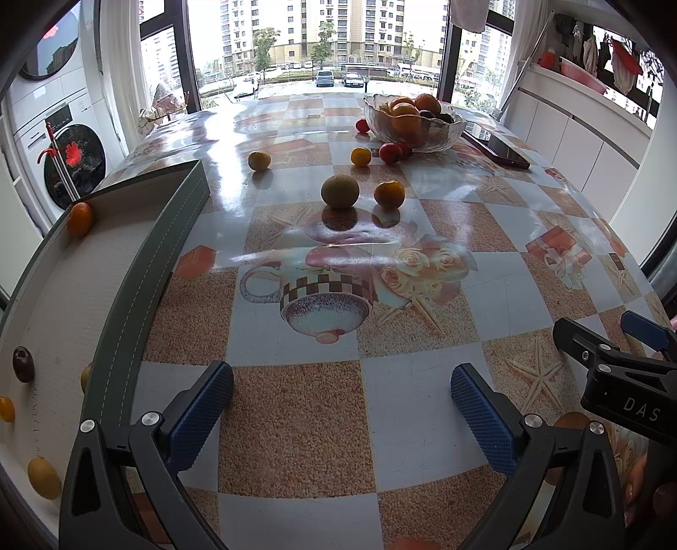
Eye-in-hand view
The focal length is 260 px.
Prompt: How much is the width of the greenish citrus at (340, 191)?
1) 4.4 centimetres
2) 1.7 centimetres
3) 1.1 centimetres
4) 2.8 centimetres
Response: 4

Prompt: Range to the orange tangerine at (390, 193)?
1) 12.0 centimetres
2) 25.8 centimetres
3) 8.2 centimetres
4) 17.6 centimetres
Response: 4

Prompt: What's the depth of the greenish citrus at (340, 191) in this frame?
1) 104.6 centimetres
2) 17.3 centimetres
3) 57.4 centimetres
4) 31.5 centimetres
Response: 2

